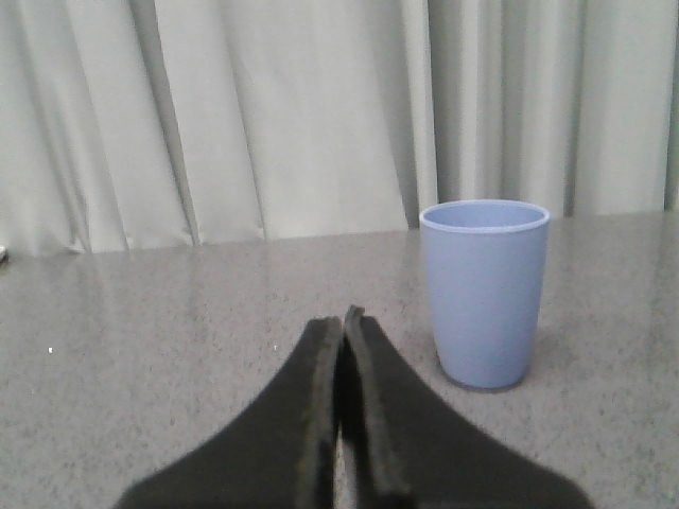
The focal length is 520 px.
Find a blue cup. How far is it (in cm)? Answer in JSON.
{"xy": [484, 246], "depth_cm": 29.0}
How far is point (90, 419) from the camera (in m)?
0.326
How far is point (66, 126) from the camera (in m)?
0.658
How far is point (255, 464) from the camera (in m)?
0.063
